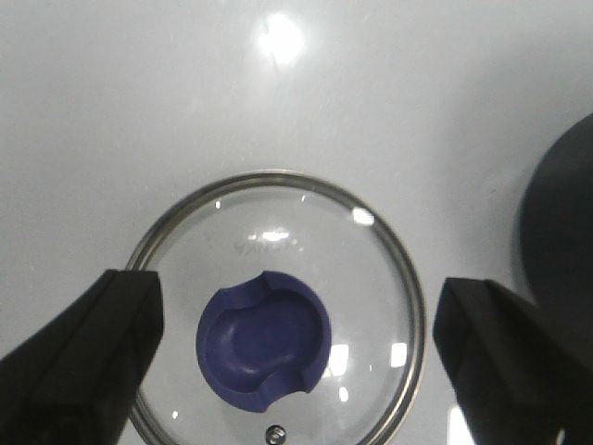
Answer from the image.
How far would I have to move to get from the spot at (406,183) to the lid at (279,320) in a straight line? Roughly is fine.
12 centimetres
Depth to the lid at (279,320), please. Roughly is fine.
21 centimetres
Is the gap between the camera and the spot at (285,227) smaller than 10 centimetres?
no
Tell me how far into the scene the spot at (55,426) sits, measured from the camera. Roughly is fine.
7 centimetres
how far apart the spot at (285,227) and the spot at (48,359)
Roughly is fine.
19 centimetres
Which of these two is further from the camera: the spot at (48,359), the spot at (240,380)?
the spot at (240,380)
